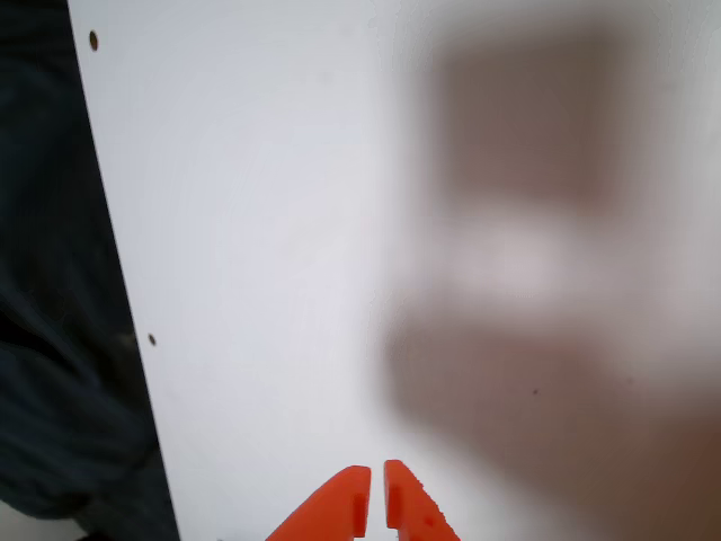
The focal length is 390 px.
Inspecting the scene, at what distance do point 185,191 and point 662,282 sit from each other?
0.572 ft

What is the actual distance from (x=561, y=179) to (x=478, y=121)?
2.6cm

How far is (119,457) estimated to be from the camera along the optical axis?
45.0 cm

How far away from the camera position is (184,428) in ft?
0.83

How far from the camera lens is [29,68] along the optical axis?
0.871 ft

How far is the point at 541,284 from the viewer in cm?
11.0

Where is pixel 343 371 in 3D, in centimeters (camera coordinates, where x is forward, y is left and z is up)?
(16.1, 0.6, -3.9)

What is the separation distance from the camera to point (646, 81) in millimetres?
84

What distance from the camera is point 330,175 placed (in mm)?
133

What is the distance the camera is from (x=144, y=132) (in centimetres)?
17.4

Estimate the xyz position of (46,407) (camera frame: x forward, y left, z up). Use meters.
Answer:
(0.384, 0.308, -0.130)

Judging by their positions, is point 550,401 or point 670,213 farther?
point 550,401

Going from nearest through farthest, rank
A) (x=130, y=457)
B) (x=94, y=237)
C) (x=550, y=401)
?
(x=550, y=401) < (x=94, y=237) < (x=130, y=457)

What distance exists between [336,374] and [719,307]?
0.12 metres

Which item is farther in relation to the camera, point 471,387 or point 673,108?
point 471,387

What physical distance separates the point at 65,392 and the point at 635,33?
18.72 inches

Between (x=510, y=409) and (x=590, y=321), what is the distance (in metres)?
0.04

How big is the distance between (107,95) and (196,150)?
61 mm

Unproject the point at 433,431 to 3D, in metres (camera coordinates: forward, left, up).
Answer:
(0.147, -0.028, -0.058)

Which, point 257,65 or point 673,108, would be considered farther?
point 257,65

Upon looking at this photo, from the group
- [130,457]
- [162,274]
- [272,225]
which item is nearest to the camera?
[272,225]

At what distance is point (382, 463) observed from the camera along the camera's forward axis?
16.6 centimetres

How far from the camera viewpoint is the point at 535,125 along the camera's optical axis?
0.10 m
